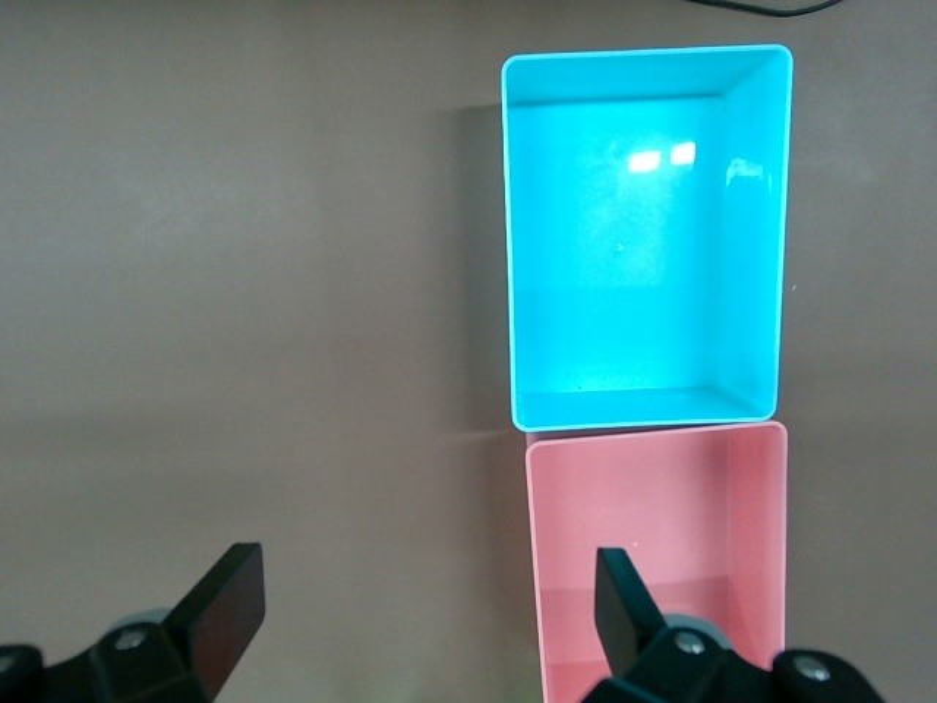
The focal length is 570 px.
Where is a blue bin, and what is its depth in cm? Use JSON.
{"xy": [646, 157], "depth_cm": 57.2}
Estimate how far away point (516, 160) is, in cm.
57.2
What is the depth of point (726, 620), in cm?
65.1
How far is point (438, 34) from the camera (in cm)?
55.1
